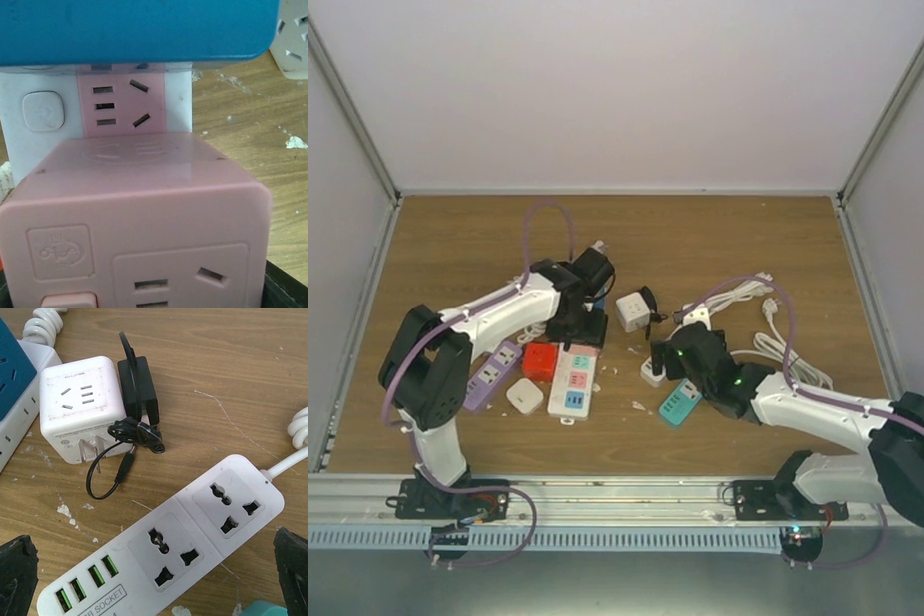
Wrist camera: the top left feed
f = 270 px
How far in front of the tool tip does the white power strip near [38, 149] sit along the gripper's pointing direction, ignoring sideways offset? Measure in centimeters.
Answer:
roughly 4.8 cm
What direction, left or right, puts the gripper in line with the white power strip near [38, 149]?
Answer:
left
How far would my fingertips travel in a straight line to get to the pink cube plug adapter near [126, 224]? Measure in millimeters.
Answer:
roughly 42 mm
